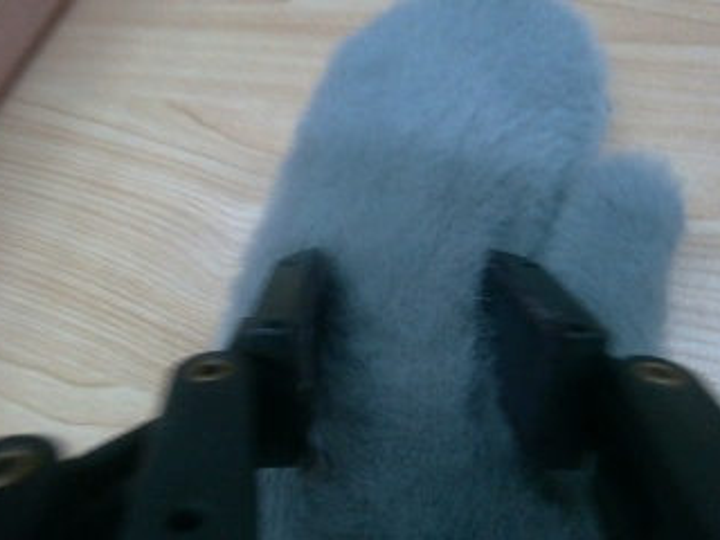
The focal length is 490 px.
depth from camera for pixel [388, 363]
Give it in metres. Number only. 0.086
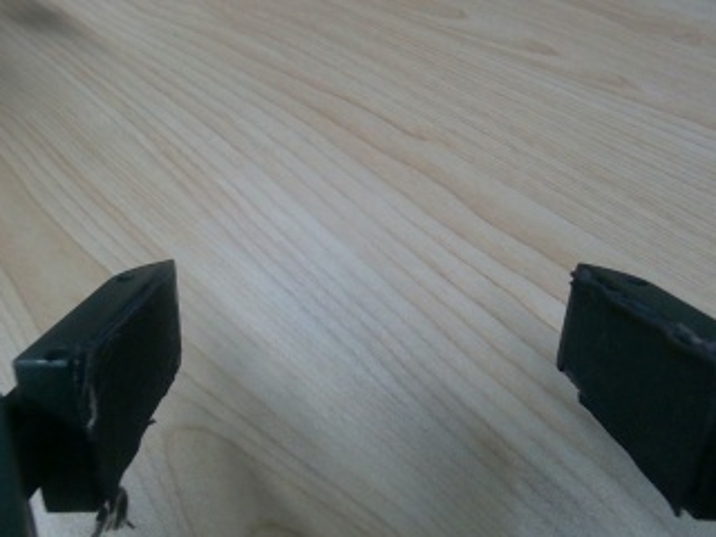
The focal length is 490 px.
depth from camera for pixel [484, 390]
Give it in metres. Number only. 0.126
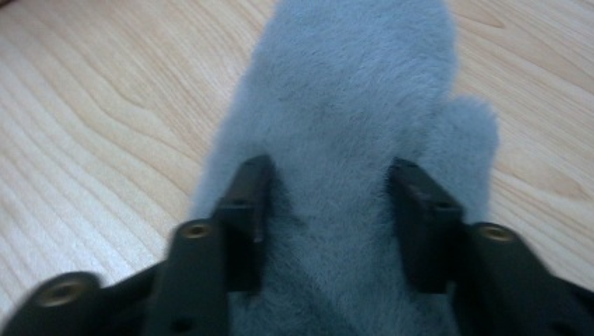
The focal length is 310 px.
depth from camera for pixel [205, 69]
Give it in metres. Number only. 0.140
